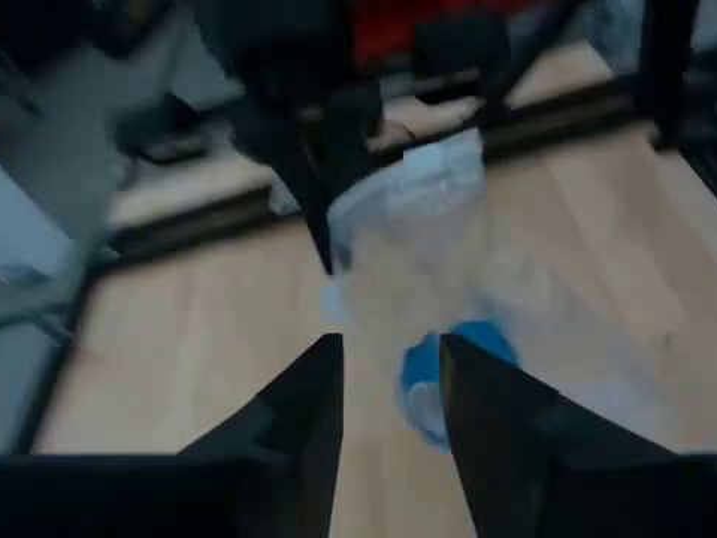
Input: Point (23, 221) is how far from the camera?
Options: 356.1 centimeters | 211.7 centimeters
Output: 211.7 centimeters
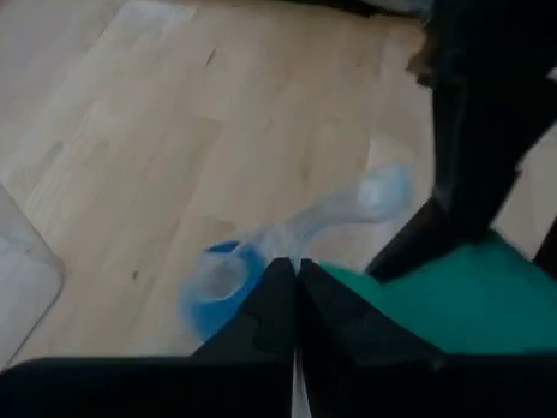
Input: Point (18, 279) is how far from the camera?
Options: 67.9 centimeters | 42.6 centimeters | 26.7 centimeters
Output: 26.7 centimeters
